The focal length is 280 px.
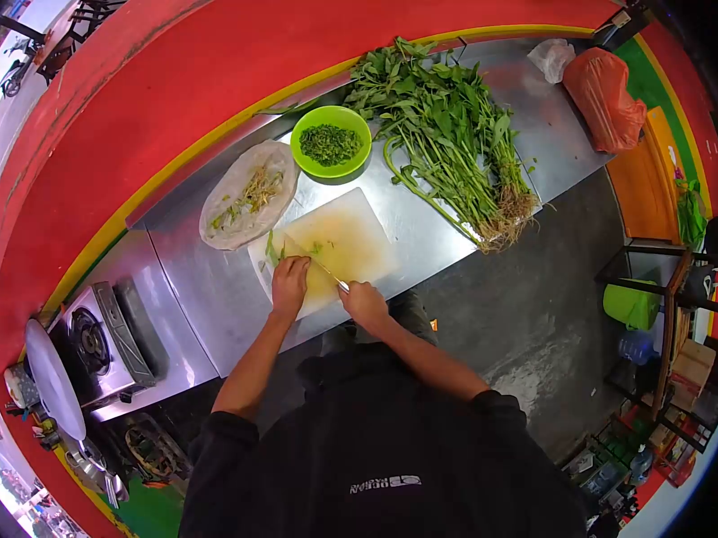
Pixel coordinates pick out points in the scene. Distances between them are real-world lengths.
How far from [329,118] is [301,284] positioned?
38.9 centimetres

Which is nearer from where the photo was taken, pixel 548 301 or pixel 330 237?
pixel 330 237

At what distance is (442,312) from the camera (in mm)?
1462

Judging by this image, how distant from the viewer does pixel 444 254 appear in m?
0.618

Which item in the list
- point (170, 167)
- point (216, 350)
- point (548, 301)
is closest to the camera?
point (170, 167)

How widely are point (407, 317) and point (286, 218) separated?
0.526 meters

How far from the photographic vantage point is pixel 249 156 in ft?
1.731

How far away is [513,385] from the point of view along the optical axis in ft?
5.034

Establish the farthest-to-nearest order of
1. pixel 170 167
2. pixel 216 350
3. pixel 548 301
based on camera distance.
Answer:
1. pixel 548 301
2. pixel 216 350
3. pixel 170 167

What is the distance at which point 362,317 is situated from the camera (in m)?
0.525

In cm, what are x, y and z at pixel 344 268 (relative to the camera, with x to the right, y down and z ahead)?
(-3.3, -0.1, 61.3)

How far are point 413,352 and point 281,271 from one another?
0.305 metres

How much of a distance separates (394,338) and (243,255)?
1.285ft

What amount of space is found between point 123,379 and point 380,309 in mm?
742

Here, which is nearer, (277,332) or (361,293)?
(277,332)

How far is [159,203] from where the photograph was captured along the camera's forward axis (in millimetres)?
575

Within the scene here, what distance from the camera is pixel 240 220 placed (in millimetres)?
590

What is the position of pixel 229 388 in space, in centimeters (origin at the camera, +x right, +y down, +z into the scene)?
(-20.7, 19.6, 38.1)

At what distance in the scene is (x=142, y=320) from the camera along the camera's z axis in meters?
0.621

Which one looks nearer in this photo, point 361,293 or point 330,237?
point 361,293

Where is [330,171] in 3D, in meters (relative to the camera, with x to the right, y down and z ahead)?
(-0.061, -0.221, 0.591)

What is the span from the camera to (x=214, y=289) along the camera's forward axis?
618 mm

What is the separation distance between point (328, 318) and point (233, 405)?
31.4 cm
